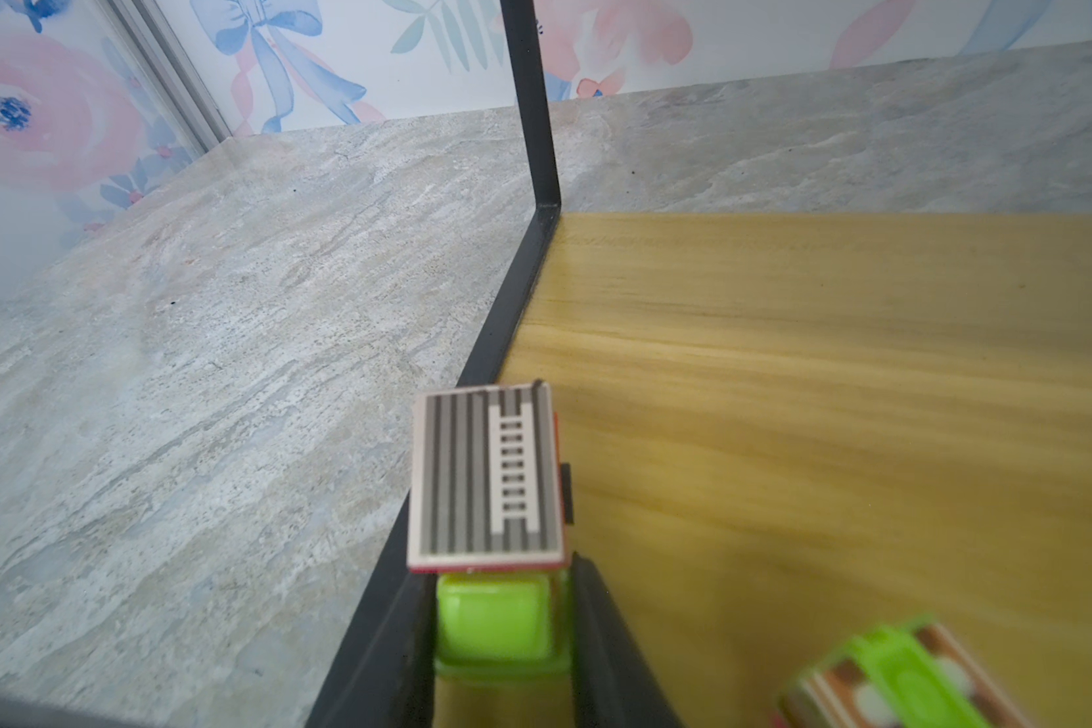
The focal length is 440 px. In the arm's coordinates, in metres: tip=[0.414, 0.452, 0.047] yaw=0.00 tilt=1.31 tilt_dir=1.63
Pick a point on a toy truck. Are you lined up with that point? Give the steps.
Toy truck: at (486, 478)
Where the gripper would land if lowered vertically: (497, 585)
Offset right in the picture ≈ 0.005 m (measured parallel to the ground, though from here the point appears left of the landing spot)
Offset up in the picture ≈ 0.005 m
Picture right, in the arm's axes = (cos(yaw), sin(yaw)) = (cos(0.00), sin(0.00)) = (1.000, 0.000)
Picture up, in the arm's axes = (-sin(yaw), cos(yaw)) = (0.000, 1.000)
Move = offset right × picture right + offset up × picture up = 0.005 × (1.000, 0.000) + 0.005 × (0.000, 1.000) = (0.005, 0.005) m
Goal = tip + move = (0.414, 0.452) + (0.005, 0.005) = (0.419, 0.457) m
Distance to move = √(0.005² + 0.005²) = 0.007 m
Lined up (within 0.02 m)? 0.007 < 0.02, so yes
